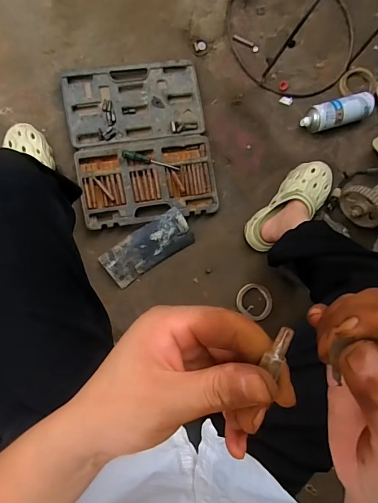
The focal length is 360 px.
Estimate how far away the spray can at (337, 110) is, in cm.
95.1
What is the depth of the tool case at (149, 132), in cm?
91.2
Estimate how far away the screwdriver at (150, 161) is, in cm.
89.1
